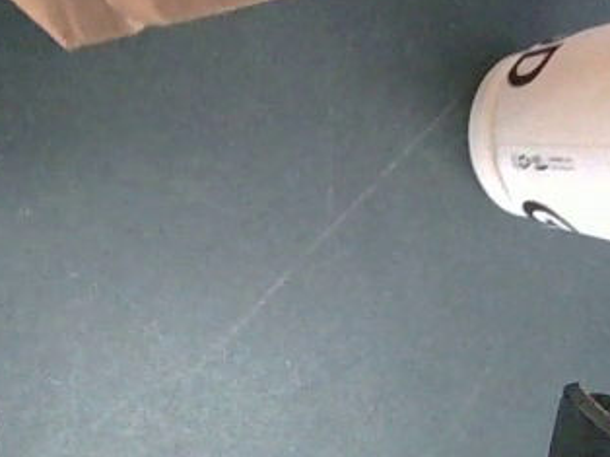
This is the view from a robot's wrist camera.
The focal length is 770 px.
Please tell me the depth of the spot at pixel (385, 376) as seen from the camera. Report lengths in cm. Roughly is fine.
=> 26 centimeters
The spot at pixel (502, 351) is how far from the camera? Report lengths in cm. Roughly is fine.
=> 29 centimeters
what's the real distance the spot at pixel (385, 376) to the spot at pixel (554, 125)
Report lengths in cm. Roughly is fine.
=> 10 centimeters
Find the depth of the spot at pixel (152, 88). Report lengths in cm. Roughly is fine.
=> 21 centimeters
